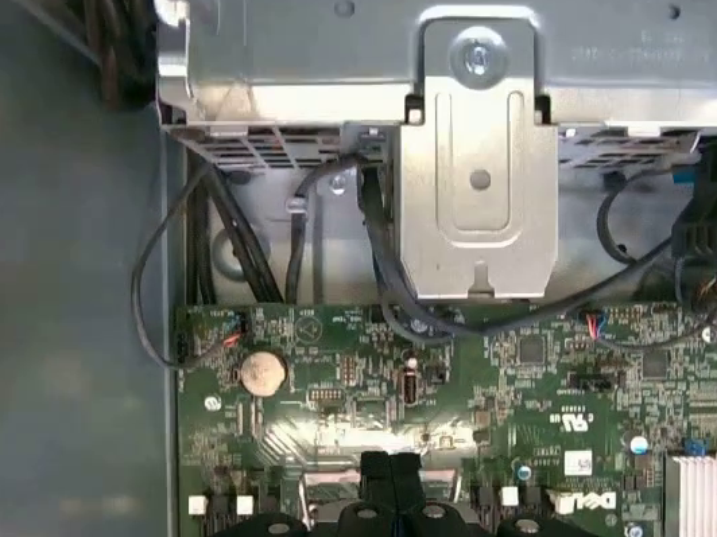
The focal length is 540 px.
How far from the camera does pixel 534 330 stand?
246 mm

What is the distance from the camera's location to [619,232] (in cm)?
25.9

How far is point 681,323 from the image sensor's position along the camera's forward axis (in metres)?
0.247

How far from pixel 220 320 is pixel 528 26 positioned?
0.171m

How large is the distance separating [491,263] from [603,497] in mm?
157

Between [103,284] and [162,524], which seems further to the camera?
[162,524]

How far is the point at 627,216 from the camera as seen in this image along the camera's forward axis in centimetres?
25.9

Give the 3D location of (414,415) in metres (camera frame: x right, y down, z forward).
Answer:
(0.026, 0.067, 0.245)

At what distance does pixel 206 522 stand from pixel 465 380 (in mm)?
134

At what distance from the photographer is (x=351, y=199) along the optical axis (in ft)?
0.841

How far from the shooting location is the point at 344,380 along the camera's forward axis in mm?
244

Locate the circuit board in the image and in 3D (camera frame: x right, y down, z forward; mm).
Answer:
(537, 396), at (82, 59, 246)

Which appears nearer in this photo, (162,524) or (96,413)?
(96,413)

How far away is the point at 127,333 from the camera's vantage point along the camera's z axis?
0.643ft

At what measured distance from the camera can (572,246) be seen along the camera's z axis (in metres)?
0.259

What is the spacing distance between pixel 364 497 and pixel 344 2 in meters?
0.140

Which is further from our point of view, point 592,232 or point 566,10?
point 592,232

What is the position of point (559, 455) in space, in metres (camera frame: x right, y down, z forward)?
(0.094, 0.087, 0.247)
